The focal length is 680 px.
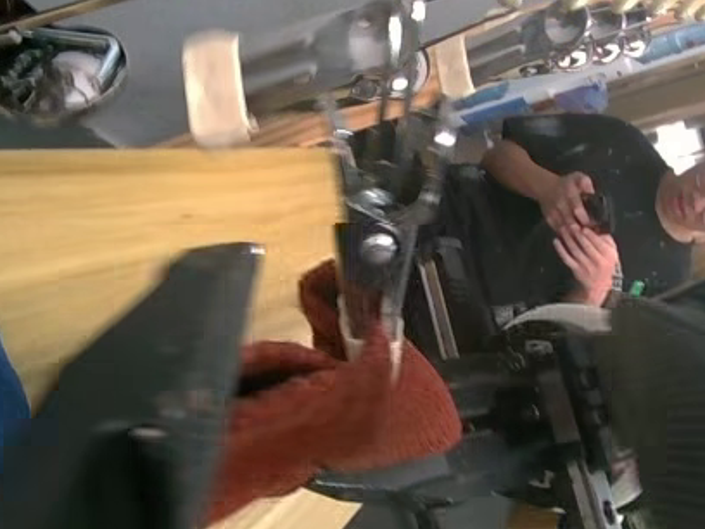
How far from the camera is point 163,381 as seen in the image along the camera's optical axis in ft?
0.219

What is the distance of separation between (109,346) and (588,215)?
0.906 metres

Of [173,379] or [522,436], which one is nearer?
[173,379]

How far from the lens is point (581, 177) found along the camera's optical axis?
95.4 centimetres

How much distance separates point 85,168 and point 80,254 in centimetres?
5.4

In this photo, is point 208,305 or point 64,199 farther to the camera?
point 64,199

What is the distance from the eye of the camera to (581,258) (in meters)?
0.903

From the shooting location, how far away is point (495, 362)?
0.187 meters

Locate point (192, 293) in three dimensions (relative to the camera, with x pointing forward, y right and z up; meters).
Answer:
(0.083, -0.019, -0.003)

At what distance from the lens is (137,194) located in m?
0.419

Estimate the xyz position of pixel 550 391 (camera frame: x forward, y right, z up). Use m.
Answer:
(0.173, 0.051, -0.033)

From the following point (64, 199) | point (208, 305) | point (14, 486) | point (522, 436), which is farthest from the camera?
point (64, 199)

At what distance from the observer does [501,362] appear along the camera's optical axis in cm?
18.6

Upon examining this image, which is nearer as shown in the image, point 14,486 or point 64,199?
point 14,486

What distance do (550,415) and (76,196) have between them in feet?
0.991

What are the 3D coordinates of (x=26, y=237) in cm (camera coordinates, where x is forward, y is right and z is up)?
(34.8, -16.3, 1.4)

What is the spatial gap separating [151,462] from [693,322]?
0.209 feet

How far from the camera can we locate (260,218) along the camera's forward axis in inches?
20.05

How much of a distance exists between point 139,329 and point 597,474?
0.425ft

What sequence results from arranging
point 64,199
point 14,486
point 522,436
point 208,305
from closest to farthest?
point 14,486, point 208,305, point 522,436, point 64,199

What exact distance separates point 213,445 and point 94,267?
1.088 feet

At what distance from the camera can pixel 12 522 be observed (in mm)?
53

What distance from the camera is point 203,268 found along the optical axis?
0.297ft
